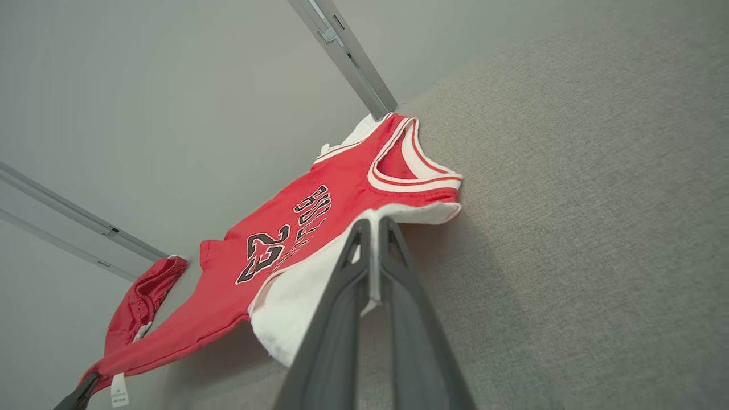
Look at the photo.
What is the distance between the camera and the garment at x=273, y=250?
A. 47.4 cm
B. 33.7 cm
B. 33.7 cm
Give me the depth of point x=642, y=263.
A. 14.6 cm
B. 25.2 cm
A. 14.6 cm
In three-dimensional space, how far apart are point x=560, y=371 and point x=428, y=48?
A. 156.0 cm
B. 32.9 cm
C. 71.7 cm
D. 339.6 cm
C. 71.7 cm
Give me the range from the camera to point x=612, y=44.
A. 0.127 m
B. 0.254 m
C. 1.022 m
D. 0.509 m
B. 0.254 m
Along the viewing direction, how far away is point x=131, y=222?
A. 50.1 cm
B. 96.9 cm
B. 96.9 cm
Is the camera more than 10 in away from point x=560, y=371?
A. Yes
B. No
B. No
